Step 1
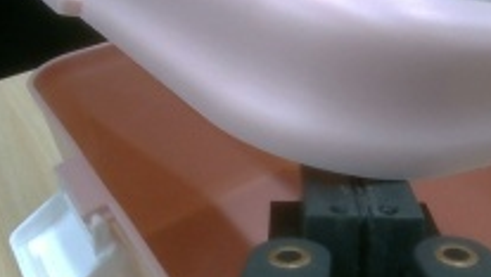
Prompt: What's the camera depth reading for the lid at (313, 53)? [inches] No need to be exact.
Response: about 3 inches

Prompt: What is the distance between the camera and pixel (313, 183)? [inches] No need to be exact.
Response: about 3 inches

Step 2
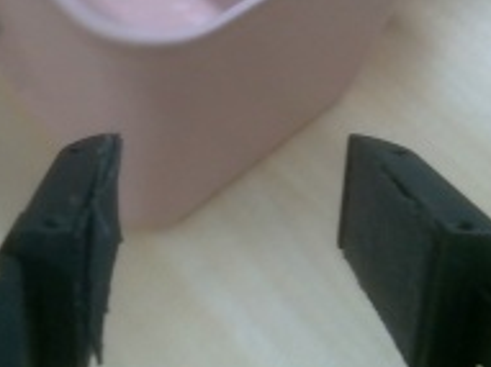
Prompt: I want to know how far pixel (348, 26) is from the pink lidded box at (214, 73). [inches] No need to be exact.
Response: about 3 inches

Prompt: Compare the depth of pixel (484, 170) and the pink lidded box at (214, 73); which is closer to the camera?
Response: the pink lidded box at (214, 73)

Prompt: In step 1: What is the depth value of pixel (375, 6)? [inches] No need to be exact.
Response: about 3 inches

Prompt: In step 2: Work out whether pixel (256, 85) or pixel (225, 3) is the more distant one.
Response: pixel (225, 3)

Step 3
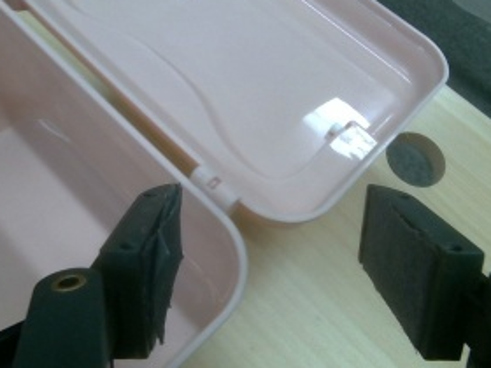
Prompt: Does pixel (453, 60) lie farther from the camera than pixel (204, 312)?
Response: yes

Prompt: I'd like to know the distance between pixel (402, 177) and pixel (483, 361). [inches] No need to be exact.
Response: about 10 inches

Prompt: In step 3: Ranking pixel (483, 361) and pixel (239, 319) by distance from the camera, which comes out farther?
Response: pixel (239, 319)

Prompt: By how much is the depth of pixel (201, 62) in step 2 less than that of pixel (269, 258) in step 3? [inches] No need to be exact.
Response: 4 inches

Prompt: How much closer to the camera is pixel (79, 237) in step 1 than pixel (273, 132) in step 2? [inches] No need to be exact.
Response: 3 inches

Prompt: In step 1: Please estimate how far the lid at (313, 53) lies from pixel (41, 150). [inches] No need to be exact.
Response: about 16 inches

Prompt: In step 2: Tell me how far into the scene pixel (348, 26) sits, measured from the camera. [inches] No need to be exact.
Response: about 9 inches

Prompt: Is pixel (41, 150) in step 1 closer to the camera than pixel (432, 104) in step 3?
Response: no

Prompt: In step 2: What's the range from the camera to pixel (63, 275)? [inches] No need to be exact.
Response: about 3 inches

